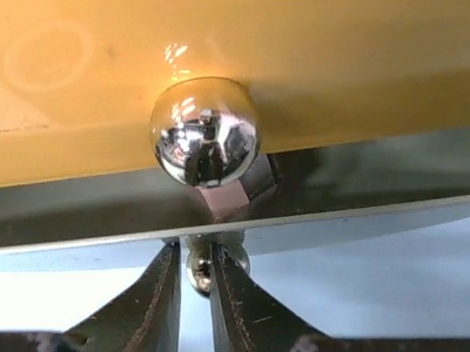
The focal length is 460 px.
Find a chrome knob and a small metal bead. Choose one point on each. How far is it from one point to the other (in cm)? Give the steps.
Chrome knob: pixel (205, 140), depth: about 8.1 cm
Small metal bead: pixel (201, 268), depth: about 13.9 cm
Gap in the image plane: about 3.1 cm
Depth gap = 13.9 - 8.1 = 5.8 cm
Total distance = sqrt(gap in the image plane^2 + depth gap^2) = sqrt(3.1^2 + 5.8^2) = 6.6 cm
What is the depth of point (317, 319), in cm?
21.0
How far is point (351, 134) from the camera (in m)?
0.11
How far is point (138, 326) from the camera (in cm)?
8.3
